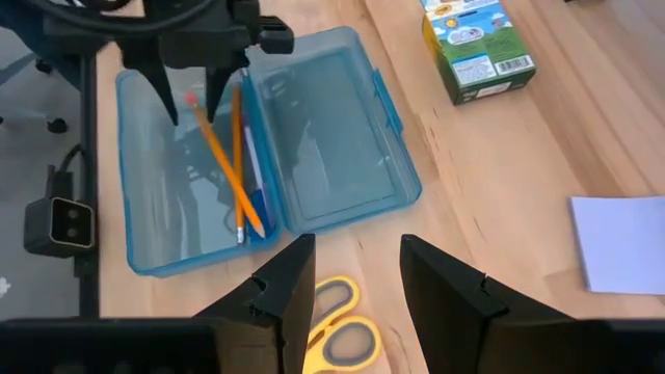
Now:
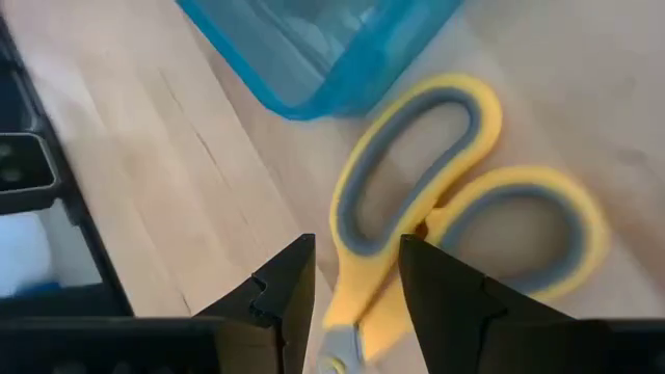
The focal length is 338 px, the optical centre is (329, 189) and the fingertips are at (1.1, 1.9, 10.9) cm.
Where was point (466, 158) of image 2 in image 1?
[345, 308]
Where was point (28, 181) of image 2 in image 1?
[77, 239]
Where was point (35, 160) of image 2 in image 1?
[85, 226]
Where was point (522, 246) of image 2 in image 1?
[355, 347]
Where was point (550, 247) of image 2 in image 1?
[364, 349]
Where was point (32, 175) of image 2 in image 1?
[81, 235]
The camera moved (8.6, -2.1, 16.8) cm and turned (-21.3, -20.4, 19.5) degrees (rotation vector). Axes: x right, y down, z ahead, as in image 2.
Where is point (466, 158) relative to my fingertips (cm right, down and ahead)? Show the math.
Match in image 1: (345, 308)
Lens distortion: small, but there's too little parallax to triangulate reliably
Estimated depth ≈ 10.0 cm
Right of the camera = (x - centre x) × depth / focal length = (466 - 329) × 10.0 / 338 = 4.1 cm
Down from the camera = (y - centre y) × depth / focal length = (158 - 189) × 10.0 / 338 = -0.9 cm
From the fingertips = (right, down, depth) - fingertips = (4.1, -0.9, 10.0) - (1.1, 1.9, 10.9) = (3.0, -2.8, -0.9) cm
Between the fingers? no
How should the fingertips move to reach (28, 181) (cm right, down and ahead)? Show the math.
Match in image 1: (77, 239)
Lens distortion: small
Corrected for the turn = (77, 239) rotated by (21.3, 20.4, -19.5) degrees = (237, 165)
Shift in x = 237 - 28 = 209 px
Pixels from centre = 237 - 329 = -92 px
Depth = (focal length × move right - pixels from centre × move ahead) / shift = (338 × 8.6 - (-92) × 16.8) / 209 = (2906.8 - (-1545.6)) / 209 = 4452.4 / 209 = 21.3 cm
Right of the camera ≈ -19.2 cm
Down from the camera ≈ -0.5 cm
From the fingertips = (right, down, depth) - fingertips = (-19.2, -0.5, 21.3) - (1.1, 1.9, 10.9) = (-20.3, -2.4, 10.4) cm
Between the fingers? no
